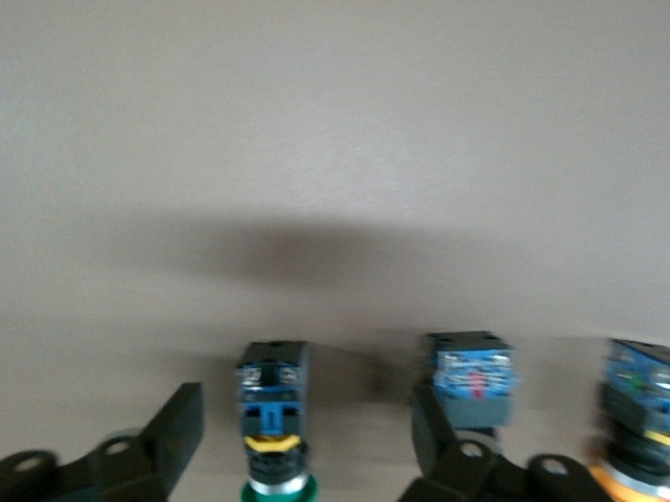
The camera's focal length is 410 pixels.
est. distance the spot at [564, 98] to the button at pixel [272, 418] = 210 mm.
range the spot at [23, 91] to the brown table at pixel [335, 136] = 155 mm.
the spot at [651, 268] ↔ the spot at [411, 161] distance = 140 mm.
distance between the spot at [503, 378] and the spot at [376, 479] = 95 mm.
